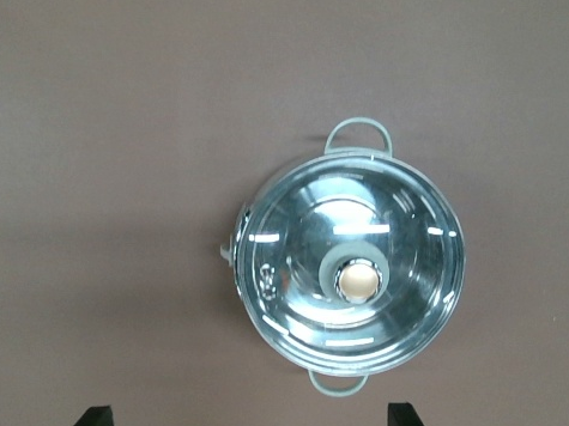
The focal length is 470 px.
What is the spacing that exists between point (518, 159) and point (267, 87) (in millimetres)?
337

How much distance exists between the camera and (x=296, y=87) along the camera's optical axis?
0.597 meters

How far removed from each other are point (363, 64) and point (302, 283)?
0.935 ft

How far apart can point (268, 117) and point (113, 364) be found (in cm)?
40.1

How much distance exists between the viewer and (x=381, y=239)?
568mm

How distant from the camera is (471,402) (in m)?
0.642

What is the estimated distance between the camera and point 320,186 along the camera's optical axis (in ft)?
1.857

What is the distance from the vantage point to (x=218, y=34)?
59.0 centimetres

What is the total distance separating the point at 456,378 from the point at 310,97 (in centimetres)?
43.6

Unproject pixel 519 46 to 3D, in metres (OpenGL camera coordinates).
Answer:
(0.294, 0.209, -0.593)

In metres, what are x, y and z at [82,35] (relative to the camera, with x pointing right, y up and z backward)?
(-0.252, 0.221, -0.588)

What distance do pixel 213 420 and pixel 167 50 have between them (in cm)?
50.5

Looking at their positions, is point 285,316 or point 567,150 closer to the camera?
point 285,316

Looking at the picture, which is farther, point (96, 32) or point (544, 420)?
point (544, 420)

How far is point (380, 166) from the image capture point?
1.612ft

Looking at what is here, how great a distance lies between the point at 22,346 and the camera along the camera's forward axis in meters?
0.630

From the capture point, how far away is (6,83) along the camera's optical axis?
594mm

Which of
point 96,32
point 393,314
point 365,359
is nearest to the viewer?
point 365,359

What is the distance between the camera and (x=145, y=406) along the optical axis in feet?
2.100

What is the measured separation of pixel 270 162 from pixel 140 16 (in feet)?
0.787

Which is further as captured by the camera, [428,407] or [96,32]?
[428,407]

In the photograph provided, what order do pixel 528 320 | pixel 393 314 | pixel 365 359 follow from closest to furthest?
pixel 365 359
pixel 393 314
pixel 528 320

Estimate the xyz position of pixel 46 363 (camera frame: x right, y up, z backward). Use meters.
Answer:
(-0.335, -0.211, -0.633)
